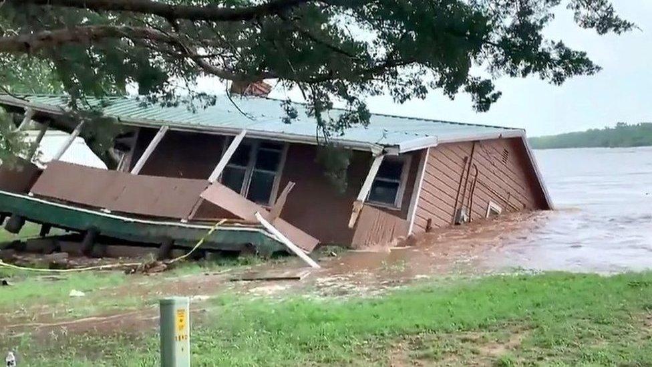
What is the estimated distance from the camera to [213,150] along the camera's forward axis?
19156mm

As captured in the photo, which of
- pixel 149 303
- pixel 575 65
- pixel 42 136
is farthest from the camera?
pixel 42 136

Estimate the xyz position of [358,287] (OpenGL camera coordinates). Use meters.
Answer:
(0.45, -1.44, -10.77)

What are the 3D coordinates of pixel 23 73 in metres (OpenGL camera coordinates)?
(-5.30, 1.93, -13.62)

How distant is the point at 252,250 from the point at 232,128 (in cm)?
359

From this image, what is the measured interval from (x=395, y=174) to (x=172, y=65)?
31.9 feet

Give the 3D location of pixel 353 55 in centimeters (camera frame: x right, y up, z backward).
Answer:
(26, 120, -732)

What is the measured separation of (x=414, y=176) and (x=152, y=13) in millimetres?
11289

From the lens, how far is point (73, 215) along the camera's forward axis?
16.3 meters

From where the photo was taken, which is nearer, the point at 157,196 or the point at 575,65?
the point at 575,65

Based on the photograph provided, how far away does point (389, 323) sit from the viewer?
749 centimetres

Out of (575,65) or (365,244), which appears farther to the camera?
(365,244)

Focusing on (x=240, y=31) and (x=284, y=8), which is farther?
(x=240, y=31)

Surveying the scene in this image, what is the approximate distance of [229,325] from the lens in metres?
8.02

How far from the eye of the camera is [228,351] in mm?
6809

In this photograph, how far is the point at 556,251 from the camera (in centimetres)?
1449

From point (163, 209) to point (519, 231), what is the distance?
816 cm

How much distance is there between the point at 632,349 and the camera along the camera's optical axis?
609 centimetres

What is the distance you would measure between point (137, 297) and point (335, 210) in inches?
295

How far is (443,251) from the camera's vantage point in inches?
588

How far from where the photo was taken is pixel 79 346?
744 centimetres

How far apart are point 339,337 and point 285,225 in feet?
27.3

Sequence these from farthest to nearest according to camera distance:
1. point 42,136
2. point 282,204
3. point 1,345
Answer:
point 42,136 → point 282,204 → point 1,345
